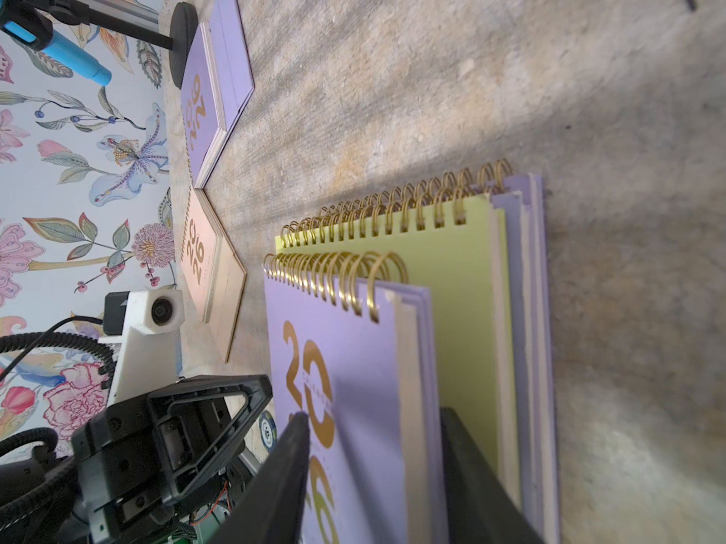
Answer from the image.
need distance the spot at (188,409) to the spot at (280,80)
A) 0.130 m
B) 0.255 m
B) 0.255 m
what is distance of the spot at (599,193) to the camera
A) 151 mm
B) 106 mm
B) 106 mm
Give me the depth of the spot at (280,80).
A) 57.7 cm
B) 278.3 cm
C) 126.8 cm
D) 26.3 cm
D) 26.3 cm
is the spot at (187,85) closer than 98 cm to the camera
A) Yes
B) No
A) Yes
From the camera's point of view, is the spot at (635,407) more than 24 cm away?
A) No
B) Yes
A) No
